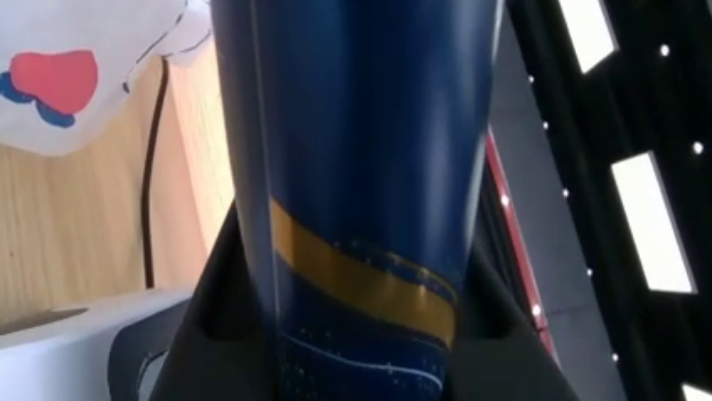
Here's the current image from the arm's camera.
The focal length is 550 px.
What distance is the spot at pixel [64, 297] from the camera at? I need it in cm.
21.1 centimeters.

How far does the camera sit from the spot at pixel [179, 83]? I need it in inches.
20.1 inches.

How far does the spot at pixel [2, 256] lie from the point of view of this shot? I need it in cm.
17.3 centimeters.

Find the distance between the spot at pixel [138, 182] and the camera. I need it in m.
0.344 meters.

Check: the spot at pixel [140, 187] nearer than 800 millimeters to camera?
Yes.

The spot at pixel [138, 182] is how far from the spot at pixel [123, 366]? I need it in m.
0.249 meters.

